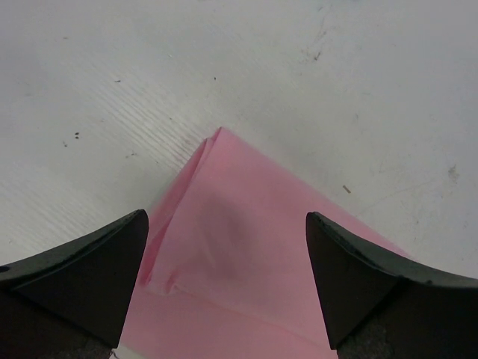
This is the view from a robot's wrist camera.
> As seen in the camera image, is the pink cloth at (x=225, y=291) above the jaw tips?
No.
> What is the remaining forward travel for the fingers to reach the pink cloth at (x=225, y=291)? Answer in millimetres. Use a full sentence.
The forward distance from the fingertips along the tool axis to the pink cloth at (x=225, y=291) is 5 millimetres.
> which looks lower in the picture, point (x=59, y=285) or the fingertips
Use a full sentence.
Point (x=59, y=285) is lower in the picture.
